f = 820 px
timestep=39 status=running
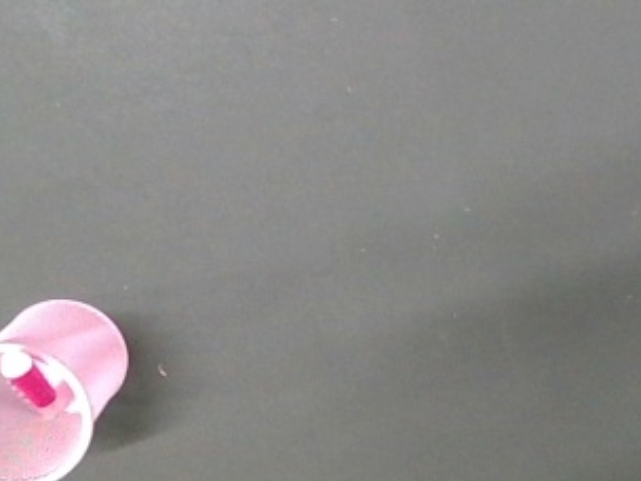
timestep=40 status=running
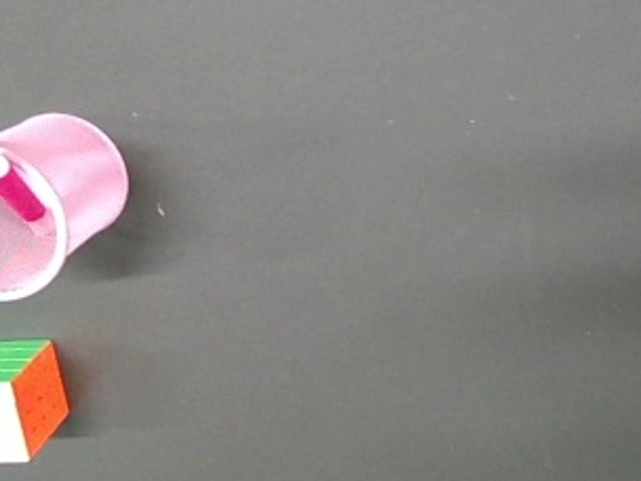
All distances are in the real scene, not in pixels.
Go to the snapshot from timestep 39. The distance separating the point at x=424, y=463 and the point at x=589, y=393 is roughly thirteen centimetres.
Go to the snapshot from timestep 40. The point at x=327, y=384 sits fifty-seven centimetres from the camera.
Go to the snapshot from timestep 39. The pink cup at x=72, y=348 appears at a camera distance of fifty-one centimetres.
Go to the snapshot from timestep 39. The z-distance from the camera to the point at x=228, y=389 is fifty-eight centimetres.
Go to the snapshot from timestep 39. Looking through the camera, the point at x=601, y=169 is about fifty-three centimetres away.
